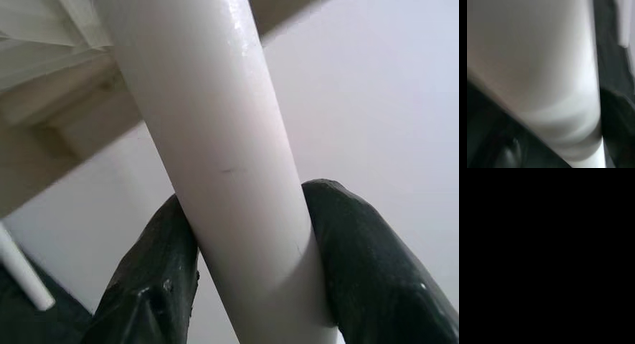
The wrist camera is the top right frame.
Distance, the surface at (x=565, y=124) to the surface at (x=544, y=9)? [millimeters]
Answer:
46
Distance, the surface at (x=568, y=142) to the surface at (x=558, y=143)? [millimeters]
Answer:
5
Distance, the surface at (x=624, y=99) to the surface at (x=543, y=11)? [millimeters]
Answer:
53
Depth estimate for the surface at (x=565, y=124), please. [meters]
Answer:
0.061
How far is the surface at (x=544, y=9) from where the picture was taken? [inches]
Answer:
2.0
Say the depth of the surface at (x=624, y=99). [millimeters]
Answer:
67
